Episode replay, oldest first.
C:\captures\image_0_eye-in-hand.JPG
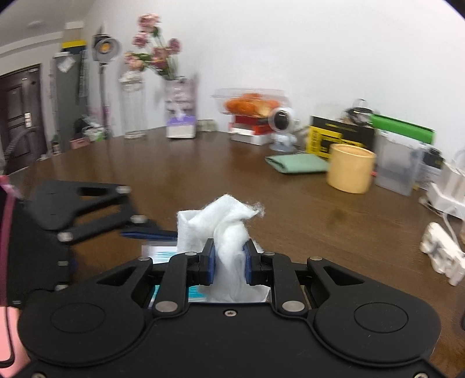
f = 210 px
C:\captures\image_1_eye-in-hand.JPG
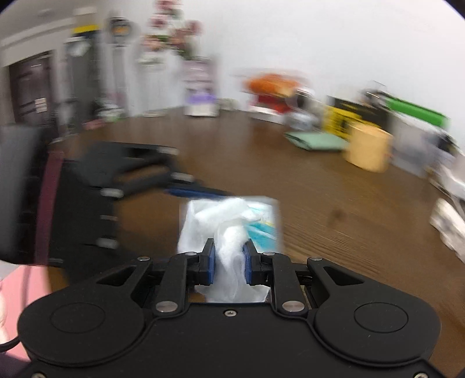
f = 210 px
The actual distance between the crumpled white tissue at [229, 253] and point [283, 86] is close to 622 mm.
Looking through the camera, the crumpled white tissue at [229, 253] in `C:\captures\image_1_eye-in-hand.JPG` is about 123 mm away.
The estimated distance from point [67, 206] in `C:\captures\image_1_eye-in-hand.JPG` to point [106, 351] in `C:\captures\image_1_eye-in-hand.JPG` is 136 mm.
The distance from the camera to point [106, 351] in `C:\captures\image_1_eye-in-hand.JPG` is 32 mm.
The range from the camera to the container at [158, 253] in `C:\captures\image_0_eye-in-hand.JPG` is 165 mm.
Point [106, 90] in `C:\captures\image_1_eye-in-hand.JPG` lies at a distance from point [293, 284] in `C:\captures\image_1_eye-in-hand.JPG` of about 2875 mm.
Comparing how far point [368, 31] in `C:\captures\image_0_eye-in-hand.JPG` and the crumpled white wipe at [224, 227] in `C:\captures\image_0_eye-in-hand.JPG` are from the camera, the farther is point [368, 31] in `C:\captures\image_0_eye-in-hand.JPG`.
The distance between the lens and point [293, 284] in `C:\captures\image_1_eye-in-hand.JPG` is 67 mm.
